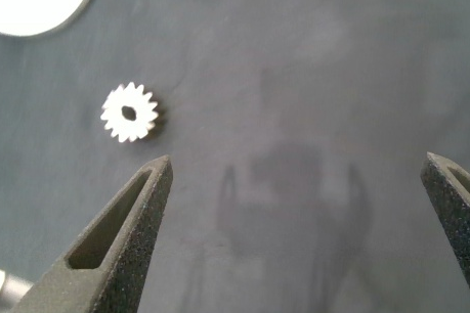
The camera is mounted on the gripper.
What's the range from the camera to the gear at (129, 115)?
27 centimeters.

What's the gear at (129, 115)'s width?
4 centimeters.

